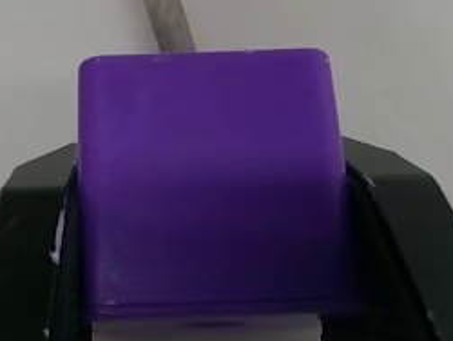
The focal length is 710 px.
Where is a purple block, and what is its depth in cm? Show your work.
Location: (211, 176)
Edges: (80, 189), (343, 179)
Apparent size = sqrt((343 - 80)**2 + (189 - 179)**2) = 263 px
Actual size ~ 2.8 cm
Distance = focal length * actual size / apparent size = 710 * 2.8 / 263 = 7.6 cm
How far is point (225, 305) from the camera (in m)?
0.071
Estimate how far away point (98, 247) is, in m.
0.074
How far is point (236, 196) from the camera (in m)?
0.074
